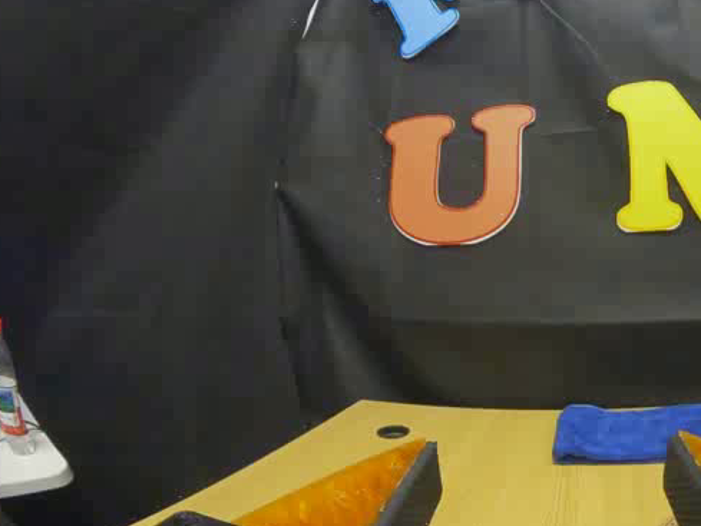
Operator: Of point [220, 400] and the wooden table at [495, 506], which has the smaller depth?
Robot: The wooden table at [495, 506] is closer.
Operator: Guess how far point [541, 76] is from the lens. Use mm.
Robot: 742 mm.
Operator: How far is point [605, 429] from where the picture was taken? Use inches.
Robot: Depth: 21.2 in.
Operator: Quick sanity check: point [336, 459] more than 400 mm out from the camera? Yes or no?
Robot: yes
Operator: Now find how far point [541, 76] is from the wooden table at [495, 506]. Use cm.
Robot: That's roughly 80.5 cm.
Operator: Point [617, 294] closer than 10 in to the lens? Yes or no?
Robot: no
